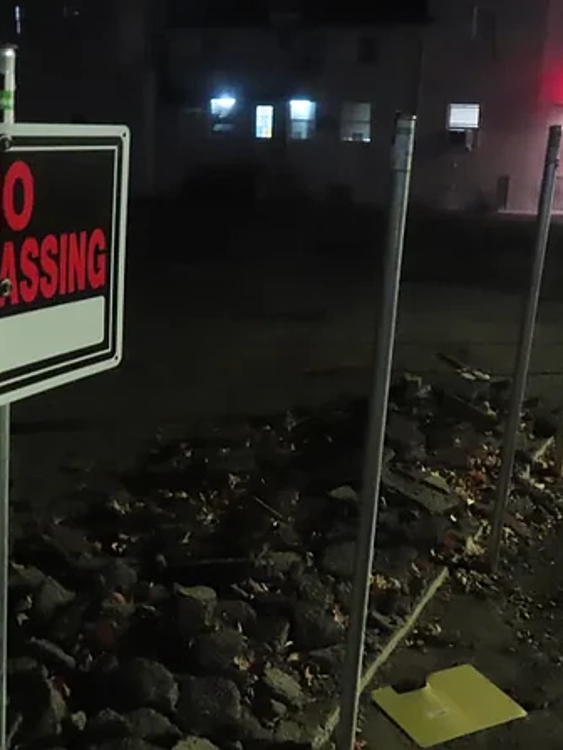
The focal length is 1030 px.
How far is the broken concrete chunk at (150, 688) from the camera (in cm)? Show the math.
Endpoints: (115, 681), (178, 699)
True size ≈ 22.8 cm
Size in pixels = √((178 - 115)² + (699 - 681)²) = 66 px
Distance from the camera = focal length × true size / size in pixels = 1030 × 22.8 / 66 = 355.8 cm
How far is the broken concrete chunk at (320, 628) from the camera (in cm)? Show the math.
Endpoints: (291, 625), (343, 626)
True size ≈ 21.9 cm
Size in pixels = √((343 - 291)² + (626 - 625)²) = 52 px
Distance from the camera = focal length × true size / size in pixels = 1030 × 21.9 / 52 = 433.8 cm
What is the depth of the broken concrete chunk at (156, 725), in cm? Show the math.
Endpoints: (124, 715), (180, 737)
True size ≈ 20.0 cm
Size in pixels = √((180 - 124)² + (737 - 715)²) = 60 px
Distance from the camera = focal length × true size / size in pixels = 1030 × 20.0 / 60 = 343.3 cm
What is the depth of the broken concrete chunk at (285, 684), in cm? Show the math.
Endpoints: (262, 672), (305, 701)
True size ≈ 19.5 cm
Size in pixels = √((305 - 262)² + (701 - 672)²) = 52 px
Distance from the camera = focal length × true size / size in pixels = 1030 × 19.5 / 52 = 386.2 cm
